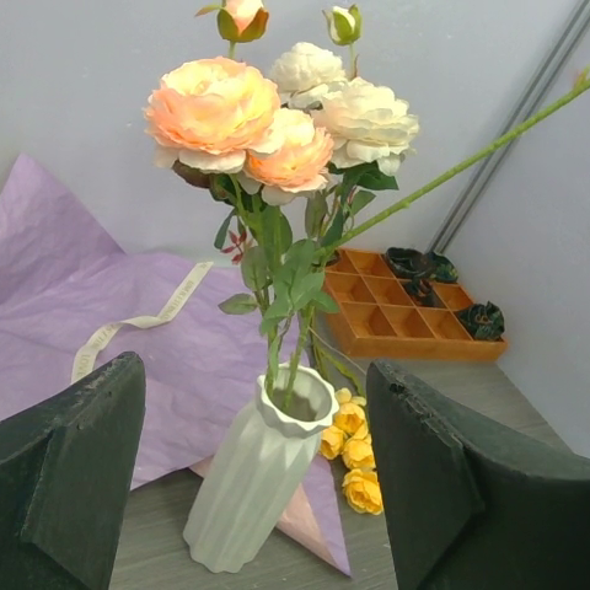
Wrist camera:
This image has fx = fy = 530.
Input: How far off are the gripper fingertips from the vase (mm)? Number only.
Output: 293
